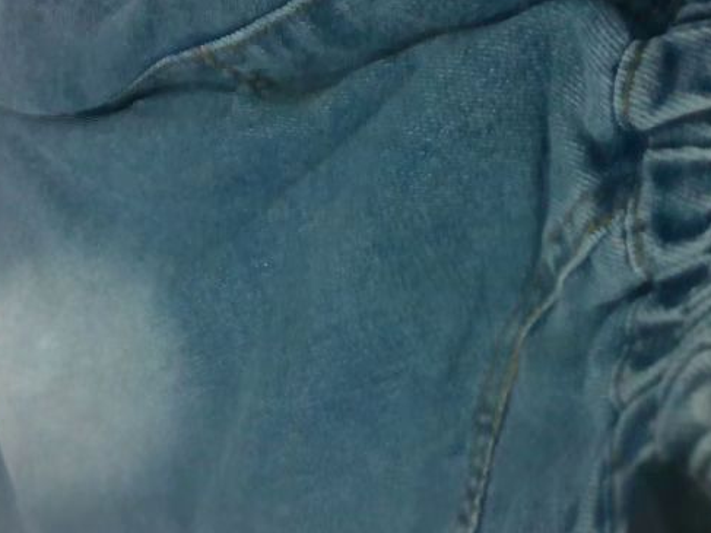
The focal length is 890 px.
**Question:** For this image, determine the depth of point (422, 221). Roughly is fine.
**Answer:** about 245 mm

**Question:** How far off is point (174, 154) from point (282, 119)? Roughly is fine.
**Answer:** about 61 mm

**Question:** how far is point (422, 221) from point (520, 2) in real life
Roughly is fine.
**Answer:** about 62 mm

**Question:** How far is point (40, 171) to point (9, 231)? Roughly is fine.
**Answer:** about 34 mm

